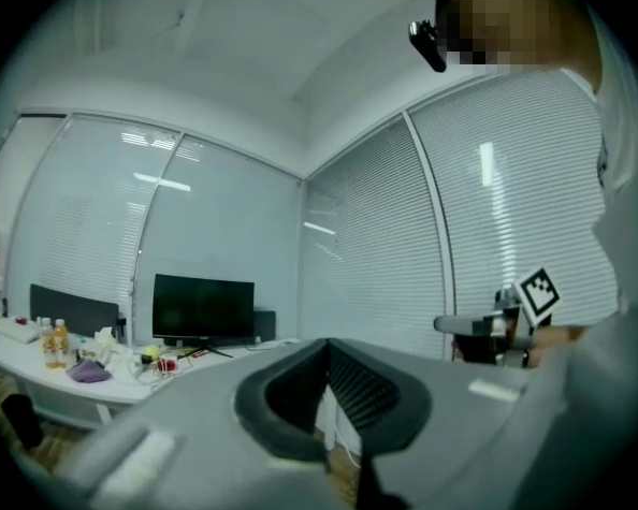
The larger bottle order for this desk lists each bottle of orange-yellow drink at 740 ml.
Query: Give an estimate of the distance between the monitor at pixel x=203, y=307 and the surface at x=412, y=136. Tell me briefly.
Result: Between the monitor at pixel x=203, y=307 and the surface at x=412, y=136, the distance is 157.6 cm.
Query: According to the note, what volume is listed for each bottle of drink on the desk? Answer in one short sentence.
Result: Each bottle is listed at 740 ml.
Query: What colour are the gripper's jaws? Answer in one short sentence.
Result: The gripper's jaws are black.
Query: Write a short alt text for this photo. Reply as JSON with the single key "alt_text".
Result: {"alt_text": "Wide-angle view past black gripper jaws in an office with blinds behind glass walls, a desk with screens and bottles, and a person at the right."}
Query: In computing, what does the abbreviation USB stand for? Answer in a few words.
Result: Universal Serial Bus
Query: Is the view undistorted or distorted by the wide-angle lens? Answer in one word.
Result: Distorted
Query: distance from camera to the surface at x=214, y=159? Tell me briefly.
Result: The surface at x=214, y=159 appears at a camera distance of 106.6 cm.
